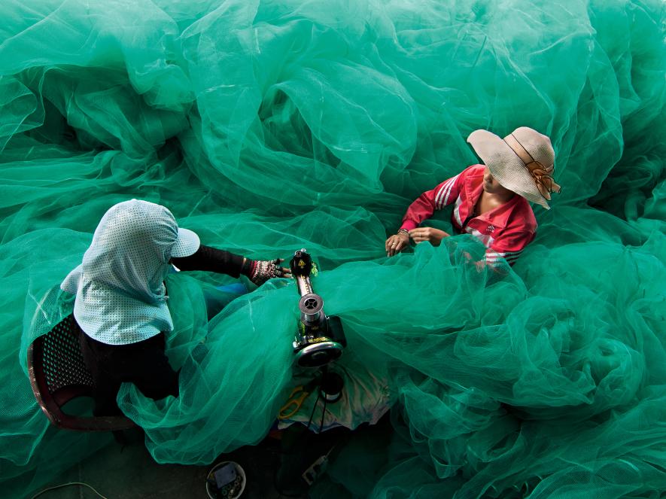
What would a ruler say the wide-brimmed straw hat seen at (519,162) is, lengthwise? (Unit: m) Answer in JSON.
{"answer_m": 0.39}
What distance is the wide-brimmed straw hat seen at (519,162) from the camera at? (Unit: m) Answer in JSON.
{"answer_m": 2.27}
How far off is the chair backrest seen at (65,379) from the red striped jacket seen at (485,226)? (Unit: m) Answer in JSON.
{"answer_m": 1.64}
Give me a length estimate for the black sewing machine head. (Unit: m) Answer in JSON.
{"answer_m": 0.38}
